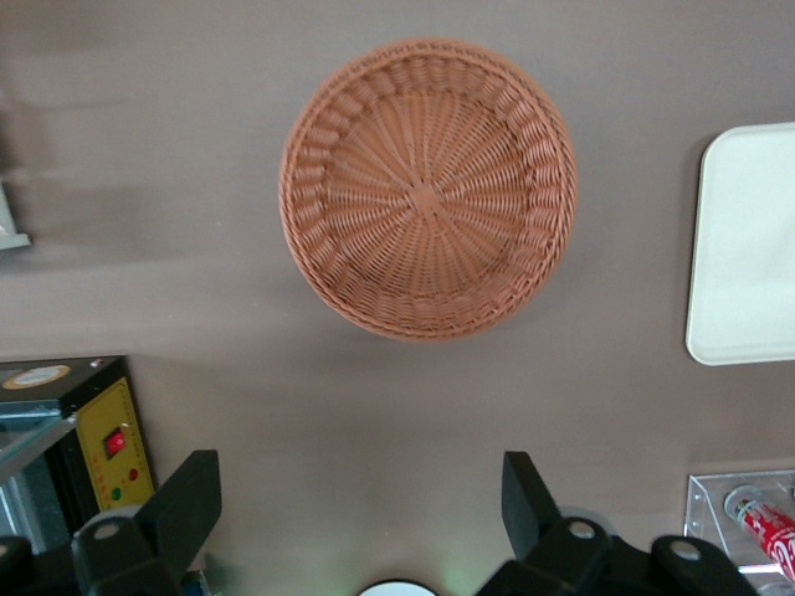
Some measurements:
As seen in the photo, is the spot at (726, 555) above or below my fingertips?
The spot at (726, 555) appears below the fingertips in the photo.

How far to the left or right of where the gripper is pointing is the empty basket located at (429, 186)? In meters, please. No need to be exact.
0.04m right, more or less.

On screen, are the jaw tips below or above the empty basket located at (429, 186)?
The jaw tips appear below the empty basket located at (429, 186) in the photo.

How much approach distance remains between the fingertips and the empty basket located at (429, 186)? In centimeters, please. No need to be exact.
Around 37cm to go.

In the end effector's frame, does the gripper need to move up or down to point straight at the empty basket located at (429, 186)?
Move up.

